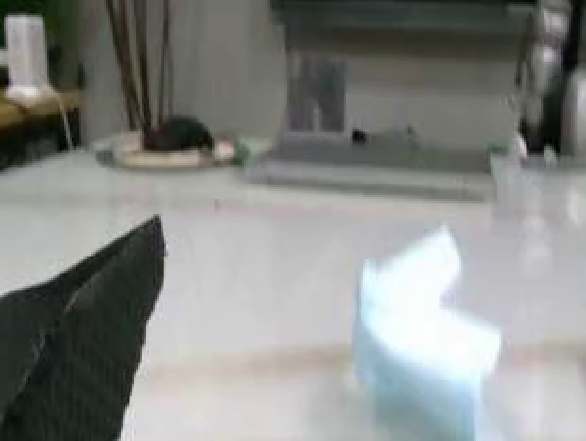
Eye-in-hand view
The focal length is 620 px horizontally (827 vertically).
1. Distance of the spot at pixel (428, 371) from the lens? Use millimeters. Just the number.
298
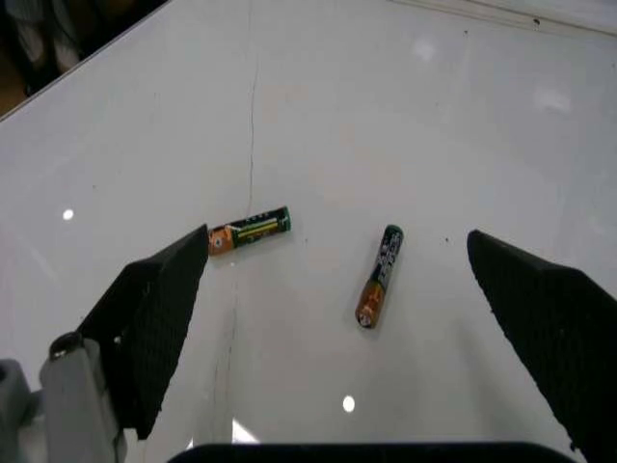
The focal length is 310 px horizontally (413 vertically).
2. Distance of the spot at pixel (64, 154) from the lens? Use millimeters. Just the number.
194
